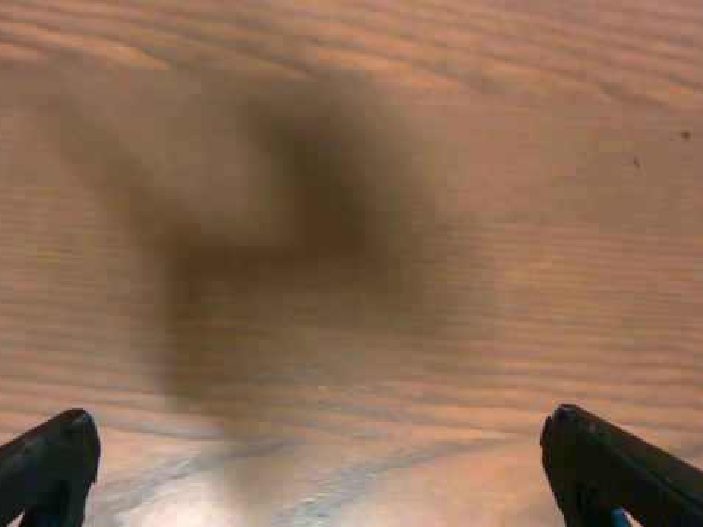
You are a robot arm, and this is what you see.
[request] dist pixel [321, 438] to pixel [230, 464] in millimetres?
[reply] 41 mm
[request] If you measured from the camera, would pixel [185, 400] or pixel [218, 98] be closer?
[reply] Pixel [185, 400]
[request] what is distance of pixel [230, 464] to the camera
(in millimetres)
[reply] 205 mm
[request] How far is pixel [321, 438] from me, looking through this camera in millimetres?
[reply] 214 mm
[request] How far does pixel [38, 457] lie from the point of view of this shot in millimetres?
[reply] 73 mm
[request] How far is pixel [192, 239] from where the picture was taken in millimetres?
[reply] 224 mm
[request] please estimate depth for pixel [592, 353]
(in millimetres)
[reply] 246 mm
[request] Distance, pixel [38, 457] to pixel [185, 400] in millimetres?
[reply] 140 mm
